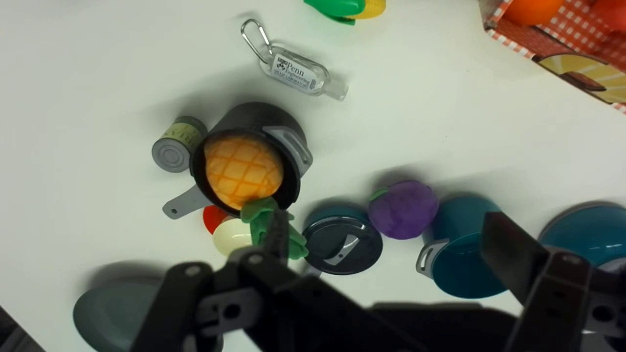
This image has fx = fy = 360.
[request] How much distance separates the camera from the small pan?
a) 254 millimeters
b) 364 millimeters
[reply] b)
[request] Do you know how wide the purple toy is?
a) 83 millimeters
b) 48 millimeters
[reply] a)
[request] Say the depth of the purple toy.
a) 858 millimeters
b) 421 millimeters
c) 601 millimeters
[reply] b)
[request] Now find how far the purple toy at (405, 203) is from the small pan at (257, 119).
a) 110 millimeters
b) 196 millimeters
c) 621 millimeters
d) 349 millimeters
[reply] b)
